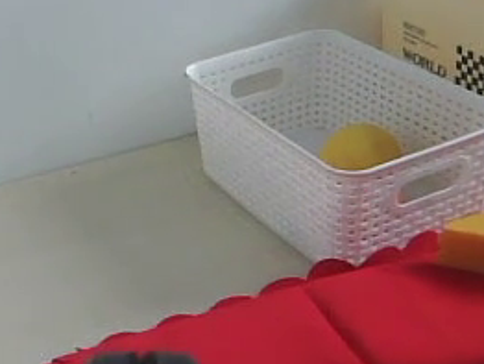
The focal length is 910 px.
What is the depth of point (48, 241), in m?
0.68
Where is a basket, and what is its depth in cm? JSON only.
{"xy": [272, 98], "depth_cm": 76.5}
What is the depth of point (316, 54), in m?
0.77
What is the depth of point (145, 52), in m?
0.76
